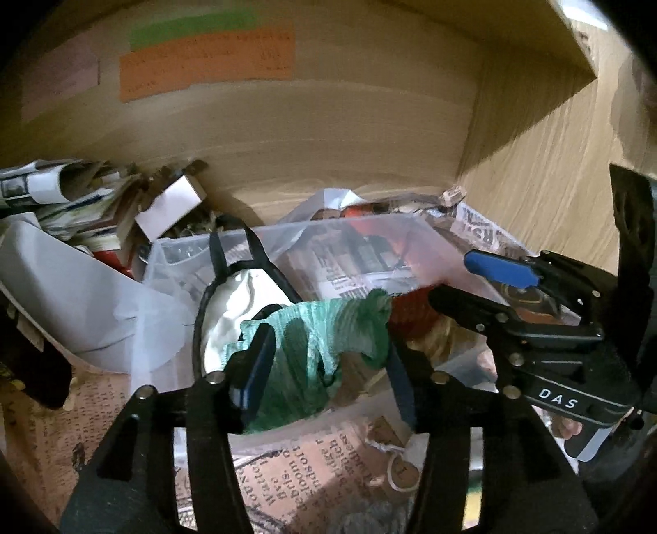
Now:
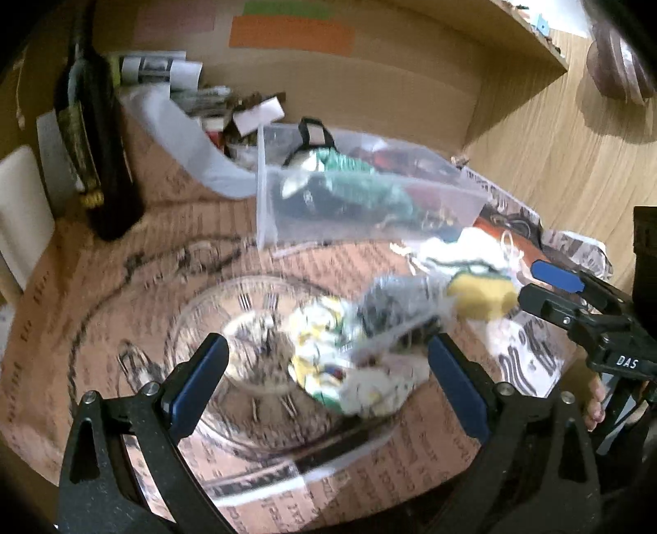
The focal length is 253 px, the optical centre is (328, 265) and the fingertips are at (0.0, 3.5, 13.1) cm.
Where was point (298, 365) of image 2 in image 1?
out of view
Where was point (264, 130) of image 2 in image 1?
[163, 251]
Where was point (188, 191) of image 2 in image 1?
[102, 356]
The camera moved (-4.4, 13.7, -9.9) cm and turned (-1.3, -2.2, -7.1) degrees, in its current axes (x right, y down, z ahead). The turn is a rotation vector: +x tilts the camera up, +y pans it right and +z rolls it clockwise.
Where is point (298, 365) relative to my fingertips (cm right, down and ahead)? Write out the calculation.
In image 1: out of view, so can't triangulate
Estimated depth: about 12.6 cm
Right of the camera: about -1.6 cm
Down from the camera: about 5.3 cm
From the fingertips = (right, down, depth) - fingertips = (-1.6, 5.3, 12.6) - (0.0, 3.5, 13.1) = (-1.6, 1.8, -0.5) cm
Between the fingers? maybe
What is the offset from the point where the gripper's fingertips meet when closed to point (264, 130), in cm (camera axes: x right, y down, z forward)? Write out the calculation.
In image 1: (163, 251)
Lens distortion: too large to triangulate
Estimated depth: about 27.7 cm
Right of the camera: about -8.0 cm
Down from the camera: about -16.9 cm
From the fingertips = (right, down, depth) - fingertips = (-8.0, -16.9, 27.7) - (0.0, 3.5, 13.1) = (-8.0, -20.4, 14.6) cm
Between the fingers? no
